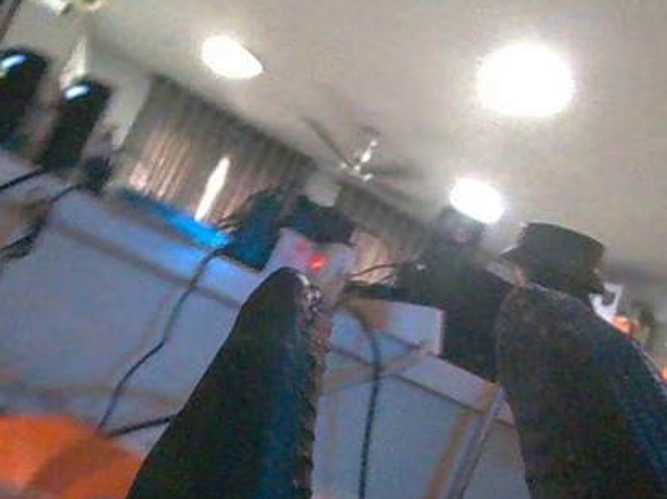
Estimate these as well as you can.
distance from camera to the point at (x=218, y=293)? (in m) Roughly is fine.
0.63 m

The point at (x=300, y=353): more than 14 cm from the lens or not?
no

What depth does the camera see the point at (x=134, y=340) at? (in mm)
593 mm

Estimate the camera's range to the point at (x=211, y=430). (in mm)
66 mm

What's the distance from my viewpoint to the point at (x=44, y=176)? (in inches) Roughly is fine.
23 in

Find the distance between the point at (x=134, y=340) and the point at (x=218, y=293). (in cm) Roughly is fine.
9 cm

